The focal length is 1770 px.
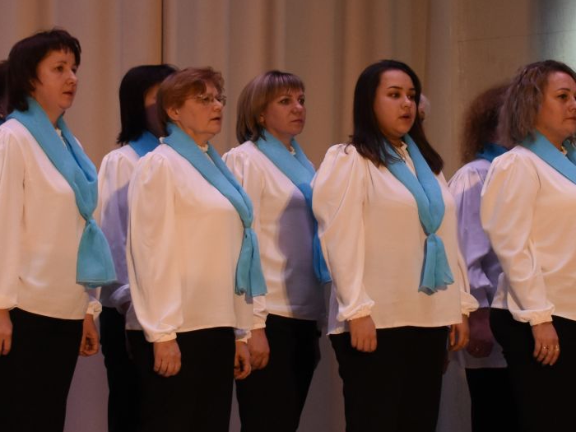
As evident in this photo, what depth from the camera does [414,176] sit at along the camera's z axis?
5.14 meters

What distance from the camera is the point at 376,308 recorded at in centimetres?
505

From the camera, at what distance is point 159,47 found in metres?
7.89

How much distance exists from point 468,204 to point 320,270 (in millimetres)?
528

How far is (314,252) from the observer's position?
5.43 m

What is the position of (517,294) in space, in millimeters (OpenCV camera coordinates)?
(645, 219, 4948)

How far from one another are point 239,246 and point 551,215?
0.90 meters

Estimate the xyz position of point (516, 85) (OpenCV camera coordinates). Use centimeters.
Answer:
(68, -39, 528)

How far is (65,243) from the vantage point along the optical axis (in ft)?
16.4

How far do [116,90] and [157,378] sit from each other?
113 inches

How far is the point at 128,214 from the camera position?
17.1ft

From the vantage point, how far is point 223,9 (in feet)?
26.2

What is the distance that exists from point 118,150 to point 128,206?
46 cm

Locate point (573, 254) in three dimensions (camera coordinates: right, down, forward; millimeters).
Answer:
(808, 110, 4992)

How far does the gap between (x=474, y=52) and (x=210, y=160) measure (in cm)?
378

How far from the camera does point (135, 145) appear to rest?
5608mm

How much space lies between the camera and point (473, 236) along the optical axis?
549 centimetres

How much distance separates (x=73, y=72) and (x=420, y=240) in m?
1.11
